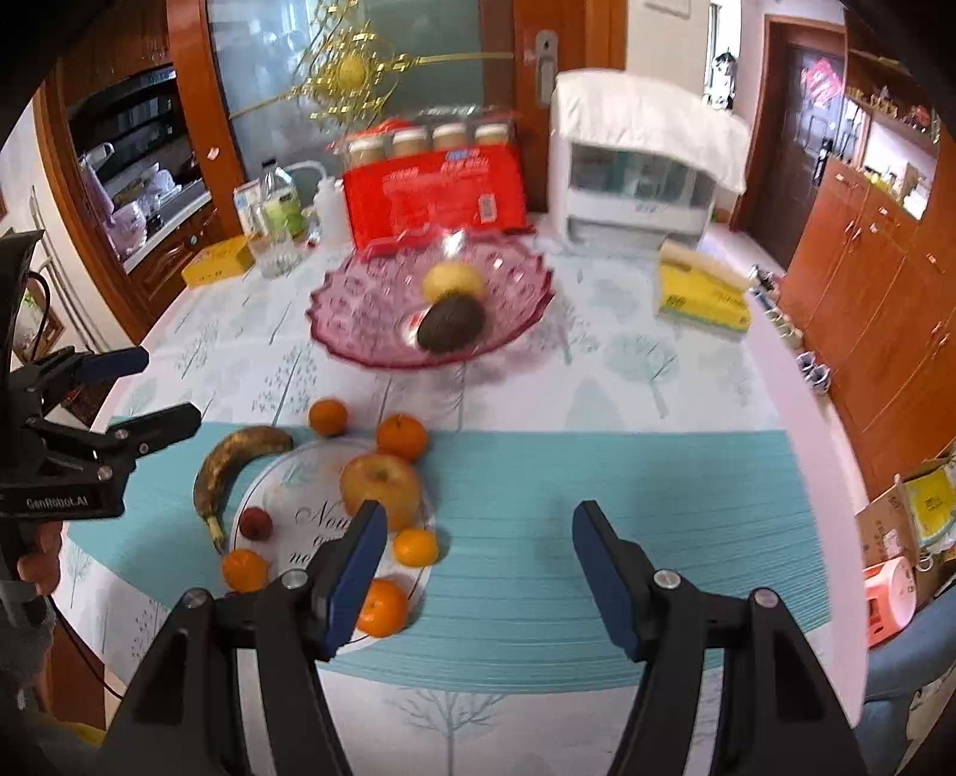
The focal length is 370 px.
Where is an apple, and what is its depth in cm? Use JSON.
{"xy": [383, 478], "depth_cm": 26.3}
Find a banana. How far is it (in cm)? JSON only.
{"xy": [250, 443], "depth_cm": 31.8}
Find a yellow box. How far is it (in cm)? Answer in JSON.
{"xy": [224, 259], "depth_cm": 55.3}
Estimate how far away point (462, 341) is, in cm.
38.6
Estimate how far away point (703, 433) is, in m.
0.327
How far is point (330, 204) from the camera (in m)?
0.537
